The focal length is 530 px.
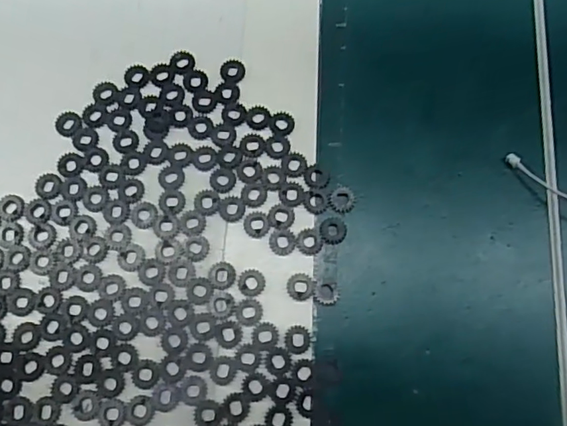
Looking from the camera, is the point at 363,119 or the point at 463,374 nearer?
the point at 463,374

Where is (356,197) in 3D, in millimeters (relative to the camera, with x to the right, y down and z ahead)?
(30, -6, 216)

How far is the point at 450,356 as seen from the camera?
0.665 ft

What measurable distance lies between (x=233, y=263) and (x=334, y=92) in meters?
0.09

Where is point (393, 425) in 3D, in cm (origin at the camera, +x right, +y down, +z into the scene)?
(4.1, 7.9, 19.8)

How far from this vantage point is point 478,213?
215mm

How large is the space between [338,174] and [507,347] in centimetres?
9.4

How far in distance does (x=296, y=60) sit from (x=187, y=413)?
15.0 cm

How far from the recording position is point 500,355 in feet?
0.67

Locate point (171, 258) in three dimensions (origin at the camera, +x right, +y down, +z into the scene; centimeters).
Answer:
(-4.4, 1.8, 20.8)

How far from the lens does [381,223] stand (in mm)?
214

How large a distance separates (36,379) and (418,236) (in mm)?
156

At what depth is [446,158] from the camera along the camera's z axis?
22.0 cm

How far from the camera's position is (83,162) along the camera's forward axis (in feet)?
0.71

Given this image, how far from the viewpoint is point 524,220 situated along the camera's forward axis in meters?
0.21

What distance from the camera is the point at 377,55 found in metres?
0.23

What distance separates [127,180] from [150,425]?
0.09m

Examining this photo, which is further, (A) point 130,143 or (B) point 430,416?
(A) point 130,143

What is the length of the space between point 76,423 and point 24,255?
0.219ft

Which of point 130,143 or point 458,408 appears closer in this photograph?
point 458,408

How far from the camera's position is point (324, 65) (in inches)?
9.07
